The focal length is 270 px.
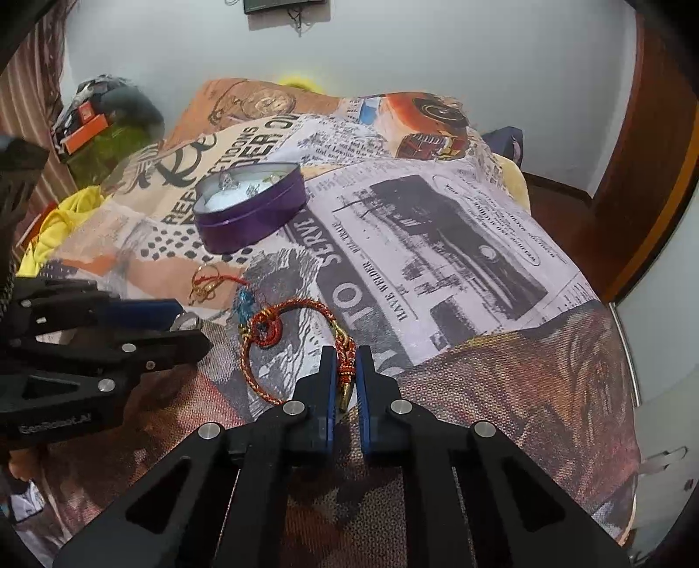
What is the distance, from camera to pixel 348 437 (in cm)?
9.8

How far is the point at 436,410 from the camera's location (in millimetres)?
100

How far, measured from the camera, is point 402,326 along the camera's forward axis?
0.428 ft

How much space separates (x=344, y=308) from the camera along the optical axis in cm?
14.2

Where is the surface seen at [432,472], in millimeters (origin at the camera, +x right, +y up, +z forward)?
(22, -43, 50)

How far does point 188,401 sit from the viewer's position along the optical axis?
0.362 ft

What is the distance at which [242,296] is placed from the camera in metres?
0.153

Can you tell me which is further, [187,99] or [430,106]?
[187,99]

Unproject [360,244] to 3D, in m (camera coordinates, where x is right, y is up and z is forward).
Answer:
(0.013, 0.029, 0.177)

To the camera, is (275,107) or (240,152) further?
(275,107)

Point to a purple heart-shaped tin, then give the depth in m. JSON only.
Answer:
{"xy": [248, 218], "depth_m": 0.180}

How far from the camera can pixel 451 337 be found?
0.405ft

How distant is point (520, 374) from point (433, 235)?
11.1cm

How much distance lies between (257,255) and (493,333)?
0.507 feet

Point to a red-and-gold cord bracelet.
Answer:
(302,303)

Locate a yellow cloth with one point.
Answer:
(52, 227)

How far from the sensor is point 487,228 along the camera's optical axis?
188 mm

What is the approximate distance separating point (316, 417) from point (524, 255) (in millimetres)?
183

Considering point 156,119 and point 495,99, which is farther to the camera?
point 156,119

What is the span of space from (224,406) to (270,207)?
14.0 cm
